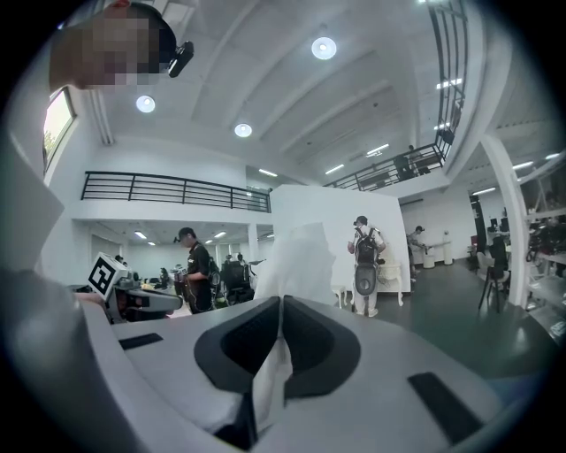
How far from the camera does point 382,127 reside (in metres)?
4.01

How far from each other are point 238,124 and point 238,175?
198.1cm

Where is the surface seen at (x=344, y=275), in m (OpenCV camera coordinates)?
(1.473, 1.138, 2.933)

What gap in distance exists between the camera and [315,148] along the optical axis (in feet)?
18.64

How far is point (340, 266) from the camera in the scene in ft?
9.90

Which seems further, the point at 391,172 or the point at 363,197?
the point at 391,172

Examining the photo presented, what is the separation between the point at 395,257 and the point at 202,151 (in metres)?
6.05

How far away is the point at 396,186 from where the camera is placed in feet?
10.03

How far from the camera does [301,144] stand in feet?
17.97

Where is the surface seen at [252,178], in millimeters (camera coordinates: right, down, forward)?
(-1507, -2466, 6249)

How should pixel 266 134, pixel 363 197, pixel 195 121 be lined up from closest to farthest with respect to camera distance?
pixel 363 197
pixel 195 121
pixel 266 134

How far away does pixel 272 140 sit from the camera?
516.0cm

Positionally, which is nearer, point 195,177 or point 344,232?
point 344,232

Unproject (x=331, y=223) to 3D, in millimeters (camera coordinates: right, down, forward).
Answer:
(1221, -122, 3262)

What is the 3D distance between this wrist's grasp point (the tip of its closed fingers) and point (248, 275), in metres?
3.65

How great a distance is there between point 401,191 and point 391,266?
243.4cm

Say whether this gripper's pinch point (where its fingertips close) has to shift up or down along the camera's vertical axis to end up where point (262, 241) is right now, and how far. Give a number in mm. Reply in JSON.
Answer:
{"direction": "down", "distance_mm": 728}

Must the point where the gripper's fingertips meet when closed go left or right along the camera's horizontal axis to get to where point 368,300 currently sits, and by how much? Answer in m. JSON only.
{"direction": "right", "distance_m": 1.427}

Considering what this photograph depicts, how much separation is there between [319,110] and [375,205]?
13.223 ft

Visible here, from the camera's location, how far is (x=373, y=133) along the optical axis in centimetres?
439.7

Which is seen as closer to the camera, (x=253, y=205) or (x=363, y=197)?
(x=363, y=197)

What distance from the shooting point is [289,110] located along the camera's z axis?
3810 mm

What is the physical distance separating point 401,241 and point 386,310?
1.34m

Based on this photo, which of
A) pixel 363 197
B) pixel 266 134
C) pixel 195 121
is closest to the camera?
pixel 363 197

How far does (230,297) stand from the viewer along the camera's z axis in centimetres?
249.5

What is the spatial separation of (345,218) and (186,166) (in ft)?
15.57

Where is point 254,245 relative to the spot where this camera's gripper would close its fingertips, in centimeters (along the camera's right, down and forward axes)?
(-92.2, 50.6, 411.2)
